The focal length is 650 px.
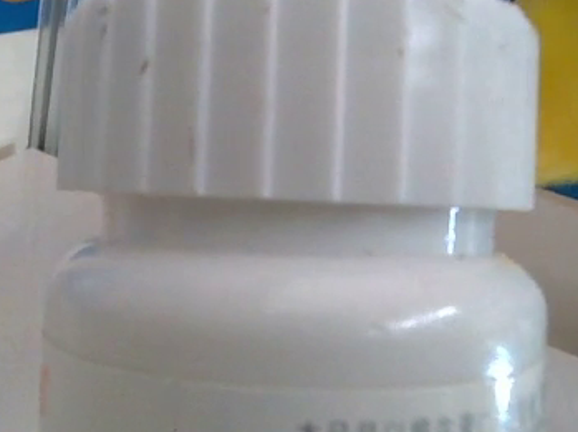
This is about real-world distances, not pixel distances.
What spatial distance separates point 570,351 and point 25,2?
66.3 cm

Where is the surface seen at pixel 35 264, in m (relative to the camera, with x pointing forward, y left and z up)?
(0.520, 0.205, -0.039)

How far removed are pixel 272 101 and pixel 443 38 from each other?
1.2 cm

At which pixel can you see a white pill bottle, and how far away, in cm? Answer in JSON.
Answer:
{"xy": [289, 353], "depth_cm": 4.0}

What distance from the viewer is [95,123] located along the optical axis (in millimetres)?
47

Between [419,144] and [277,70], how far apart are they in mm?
11

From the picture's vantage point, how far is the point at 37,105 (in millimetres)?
723

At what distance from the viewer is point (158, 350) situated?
0.134 feet

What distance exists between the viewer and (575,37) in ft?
0.447

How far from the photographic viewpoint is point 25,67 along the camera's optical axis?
687 millimetres

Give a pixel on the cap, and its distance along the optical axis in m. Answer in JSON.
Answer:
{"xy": [305, 88], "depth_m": 0.041}

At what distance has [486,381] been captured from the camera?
46 mm

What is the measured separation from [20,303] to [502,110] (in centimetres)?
47.9

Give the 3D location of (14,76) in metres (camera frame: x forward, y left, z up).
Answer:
(0.675, 0.291, 0.148)

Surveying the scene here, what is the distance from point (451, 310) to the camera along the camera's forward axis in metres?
0.045

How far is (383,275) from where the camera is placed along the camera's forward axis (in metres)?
0.044
